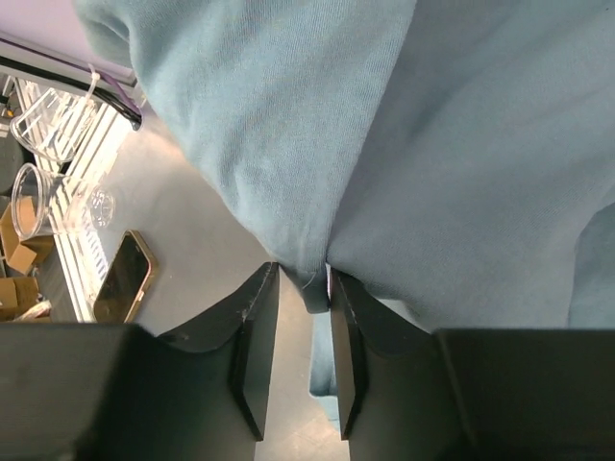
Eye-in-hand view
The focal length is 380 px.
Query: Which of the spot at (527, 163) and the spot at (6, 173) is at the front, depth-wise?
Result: The spot at (527, 163)
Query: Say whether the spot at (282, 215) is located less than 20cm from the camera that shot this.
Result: Yes
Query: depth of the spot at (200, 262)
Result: 39.4cm
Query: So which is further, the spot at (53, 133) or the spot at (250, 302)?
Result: The spot at (53, 133)
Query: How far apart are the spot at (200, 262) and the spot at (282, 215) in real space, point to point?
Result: 29.0cm
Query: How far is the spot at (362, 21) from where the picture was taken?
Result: 11.2cm
